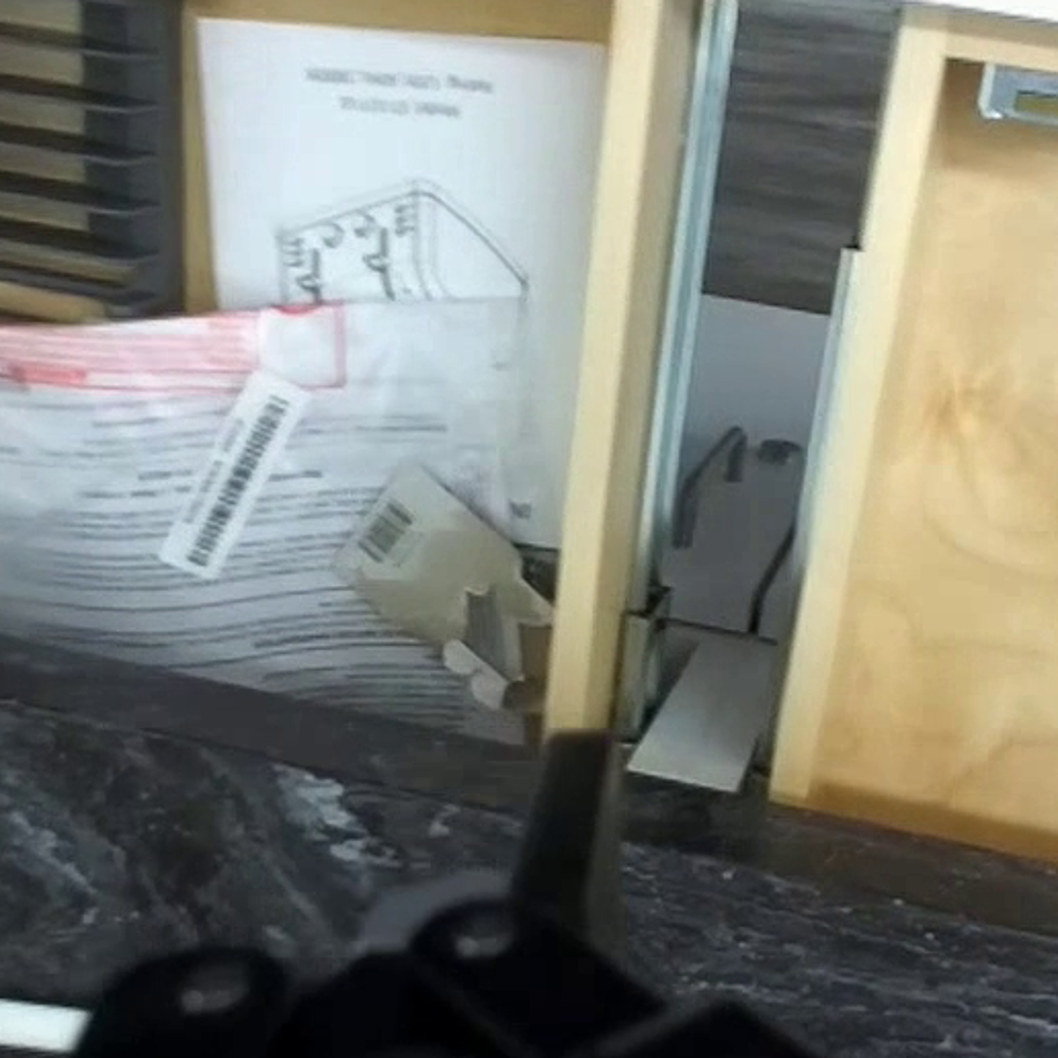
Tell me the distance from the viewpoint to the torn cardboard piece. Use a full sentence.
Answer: Relative to the camera, the torn cardboard piece sits at a depth of 56 cm.
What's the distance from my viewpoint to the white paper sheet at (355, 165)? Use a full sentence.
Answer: From the lens, the white paper sheet at (355, 165) is about 52 cm away.
